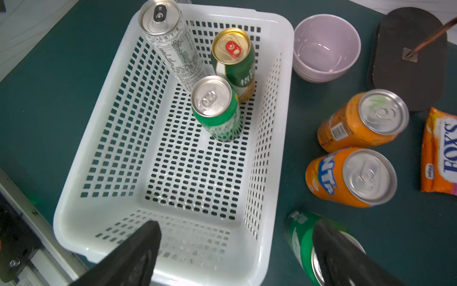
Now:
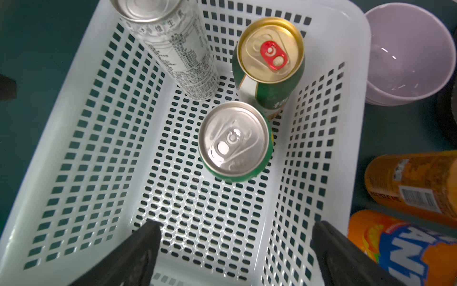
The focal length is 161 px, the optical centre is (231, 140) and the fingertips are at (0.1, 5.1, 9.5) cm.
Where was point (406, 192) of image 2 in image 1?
[333, 131]
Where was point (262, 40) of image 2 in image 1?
[226, 41]
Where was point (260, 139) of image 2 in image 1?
[226, 94]
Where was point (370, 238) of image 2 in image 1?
[315, 167]
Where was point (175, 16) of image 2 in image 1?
[174, 30]
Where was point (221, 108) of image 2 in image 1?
[203, 81]
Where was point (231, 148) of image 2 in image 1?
[210, 102]
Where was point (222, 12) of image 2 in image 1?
[204, 30]
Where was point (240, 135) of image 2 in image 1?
[215, 94]
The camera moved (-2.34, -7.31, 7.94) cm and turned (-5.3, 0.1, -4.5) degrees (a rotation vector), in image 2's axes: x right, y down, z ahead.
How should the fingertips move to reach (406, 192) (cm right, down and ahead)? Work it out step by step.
Same point in image 1: (333, 131)
Lens distortion: small
Corrected for the turn = (333, 131) rotated by (5.3, -0.1, 4.5) degrees = (334, 124)
Parallax in x = 334 - 406 = -72 px
Pixels from centre = 334 - 231 = 103 px
Depth = (focal length * move right - pixels from centre * move ahead) / parallax = (161 * (-2.34) - 103 * 7.94) / (-72) = (-376.74 - 817.82) / (-72) = -1194.56 / (-72) = 16.6 cm
Right of the camera ≈ 18.1 cm
Down from the camera ≈ 5.1 cm
Offset = (right, down, depth) - fingertips = (18.1, 5.1, 16.6) - (0.1, 5.1, 9.5) = (18.0, 0.0, 7.1) cm
Between the fingers? no
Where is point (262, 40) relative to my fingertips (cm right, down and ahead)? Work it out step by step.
Same point in image 1: (226, 41)
Lens distortion: small
Corrected for the turn = (226, 41) rotated by (5.3, -0.1, 4.5) degrees = (234, 19)
Parallax in x = 234 - 262 = -28 px
Pixels from centre = 234 - 231 = 3 px
Depth = (focal length * move right - pixels from centre * move ahead) / parallax = (161 * (-2.34) - 3 * 7.94) / (-28) = (-376.74 - 23.82) / (-28) = -400.56 / (-28) = 14.3 cm
Right of the camera ≈ 2.7 cm
Down from the camera ≈ -8.3 cm
Offset = (right, down, depth) - fingertips = (2.7, -8.3, 14.3) - (0.1, 5.1, 9.5) = (2.6, -13.4, 4.8) cm
Between the fingers? no
